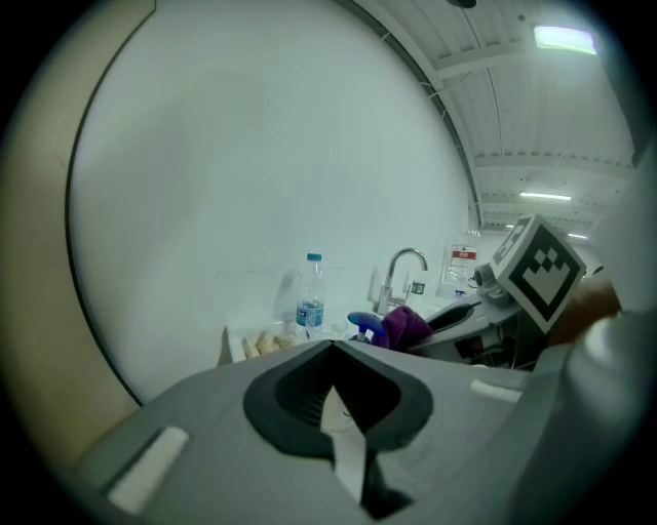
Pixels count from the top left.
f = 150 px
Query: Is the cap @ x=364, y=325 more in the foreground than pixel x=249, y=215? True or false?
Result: true
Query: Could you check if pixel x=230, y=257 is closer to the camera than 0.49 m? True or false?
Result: true
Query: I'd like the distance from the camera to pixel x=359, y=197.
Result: 49 cm.
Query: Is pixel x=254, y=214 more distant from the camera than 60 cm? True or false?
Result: false
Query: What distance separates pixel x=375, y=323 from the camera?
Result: Looks like 15 cm.
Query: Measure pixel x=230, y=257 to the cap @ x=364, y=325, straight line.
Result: Roughly 29 cm in a straight line.
